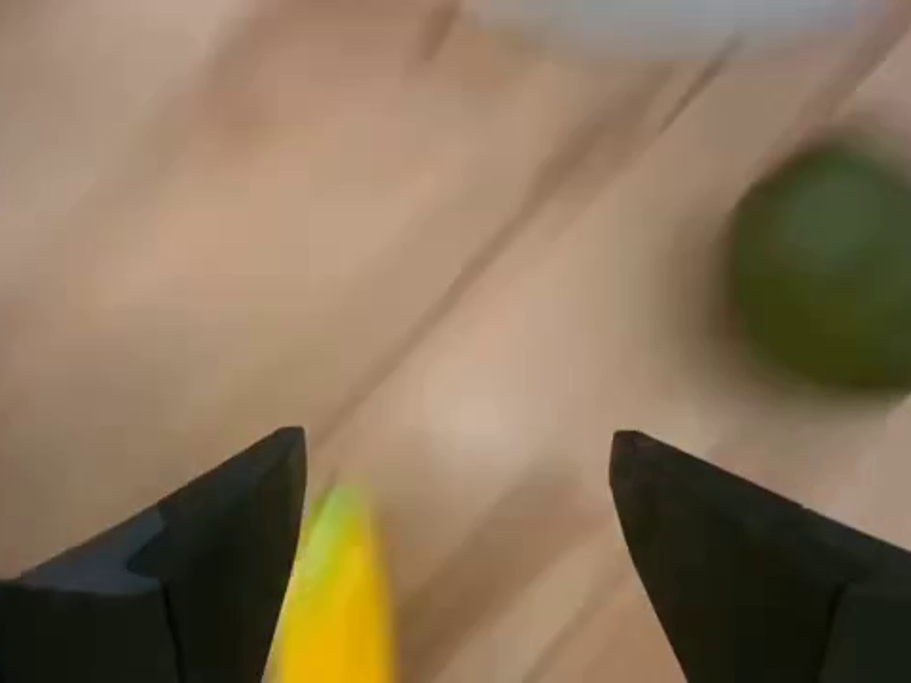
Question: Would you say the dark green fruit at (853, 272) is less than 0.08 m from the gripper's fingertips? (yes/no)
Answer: No

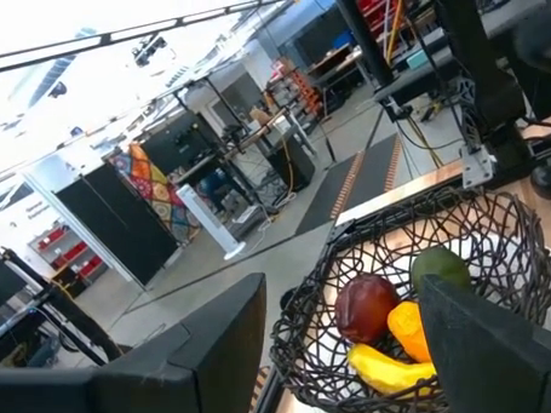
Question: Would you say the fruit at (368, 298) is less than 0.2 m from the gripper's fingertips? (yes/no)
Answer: No

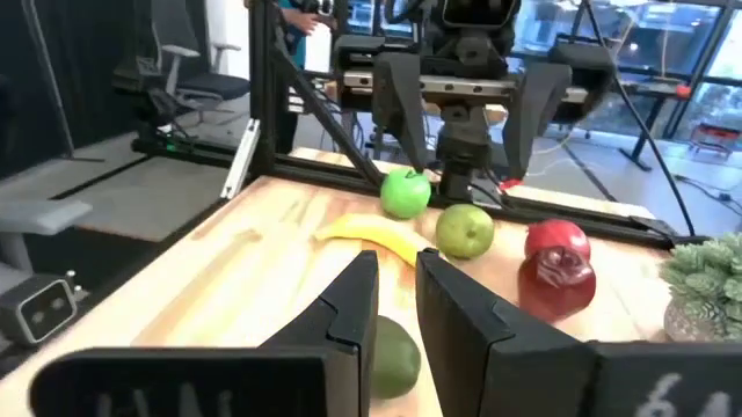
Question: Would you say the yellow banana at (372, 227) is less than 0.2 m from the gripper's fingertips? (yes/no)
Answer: No

